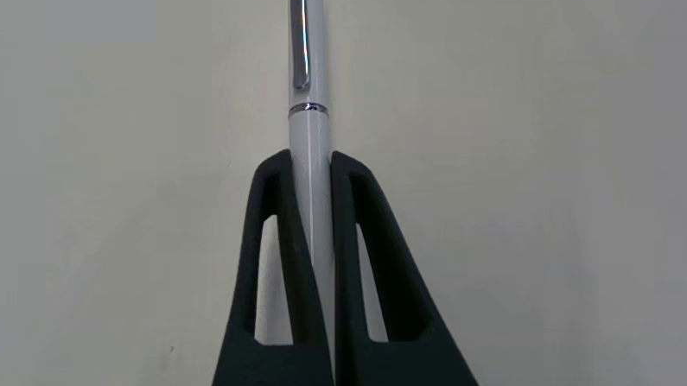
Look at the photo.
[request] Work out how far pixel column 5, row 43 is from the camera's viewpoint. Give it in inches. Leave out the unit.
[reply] 6.3
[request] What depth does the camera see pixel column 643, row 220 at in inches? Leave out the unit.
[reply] 5.9
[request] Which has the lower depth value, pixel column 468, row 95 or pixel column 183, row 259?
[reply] pixel column 183, row 259
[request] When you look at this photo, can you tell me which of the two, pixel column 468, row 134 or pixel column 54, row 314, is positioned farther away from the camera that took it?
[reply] pixel column 468, row 134
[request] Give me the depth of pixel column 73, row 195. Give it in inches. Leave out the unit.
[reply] 5.6
